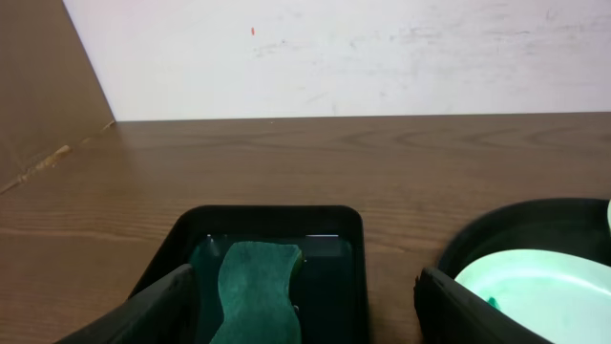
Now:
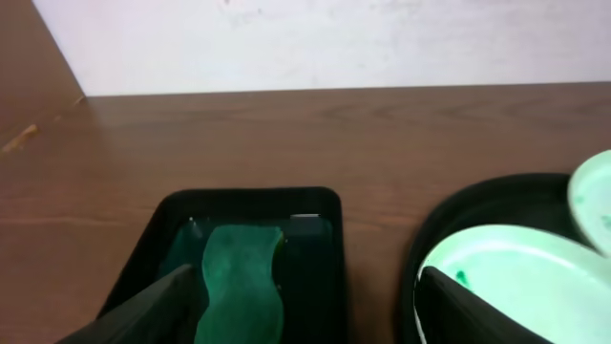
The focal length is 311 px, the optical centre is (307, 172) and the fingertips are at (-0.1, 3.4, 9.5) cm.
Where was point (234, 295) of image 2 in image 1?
[249, 312]
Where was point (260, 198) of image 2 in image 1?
[278, 216]
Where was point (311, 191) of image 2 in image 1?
[331, 210]
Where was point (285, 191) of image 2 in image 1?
[305, 209]
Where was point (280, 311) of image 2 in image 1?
[297, 331]
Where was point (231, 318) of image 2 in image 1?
[245, 336]
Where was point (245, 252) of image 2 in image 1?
[262, 269]
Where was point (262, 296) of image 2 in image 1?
[278, 315]
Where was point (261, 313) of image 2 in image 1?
[277, 332]
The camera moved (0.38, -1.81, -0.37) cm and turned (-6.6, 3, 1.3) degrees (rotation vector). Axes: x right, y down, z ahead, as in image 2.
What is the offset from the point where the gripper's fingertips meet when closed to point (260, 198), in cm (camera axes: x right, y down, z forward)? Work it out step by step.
Match in image 1: (278, 216)
Lens distortion: small
Without the rotation = (278, 216) rotated by (6.6, -3, -1.3) degrees = (262, 181)
Shift in y = 181 - 198 = -17 px
Pixels from centre = 181 - 172 = 9 px
Depth = (focal length * move down - pixels from centre * move ahead) / shift = (311 * (-1.81) - 9 * (-0.37)) / (-17) = (-562.91 - (-3.33)) / (-17) = -559.58 / (-17) = 32.9 cm
Right of the camera = (x - centre x) * depth / focal length = (260 - 307) * 32.9 / 311 = -5.0 cm
Down from the camera = (y - centre y) * depth / focal length = (198 - 172) * 32.9 / 311 = 2.8 cm
From the fingertips = (right, down, depth) - fingertips = (-5.0, 2.8, 32.9) - (-0.1, 3.4, 9.5) = (-4.9, -0.6, 23.4) cm
If I closed now, would that point be between the fingertips? no
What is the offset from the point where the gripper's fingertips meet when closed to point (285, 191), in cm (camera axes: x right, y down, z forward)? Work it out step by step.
Match in image 1: (305, 209)
Lens distortion: small
Without the rotation = (305, 209) rotated by (6.6, -3, -1.3) degrees = (289, 173)
Shift in y = 173 - 191 = -18 px
Pixels from centre = 173 - 172 = 1 px
Depth = (focal length * move down - pixels from centre * move ahead) / shift = (311 * (-1.81) - 1 * (-0.37)) / (-18) = (-562.91 - (-0.37)) / (-18) = -562.54 / (-18) = 31.3 cm
Right of the camera = (x - centre x) * depth / focal length = (285 - 307) * 31.3 / 311 = -2.2 cm
Down from the camera = (y - centre y) * depth / focal length = (191 - 172) * 31.3 / 311 = 1.9 cm
From the fingertips = (right, down, depth) - fingertips = (-2.2, 1.9, 31.3) - (-0.1, 3.4, 9.5) = (-2.1, -1.5, 21.8) cm
If I closed now, would that point be between the fingertips? no
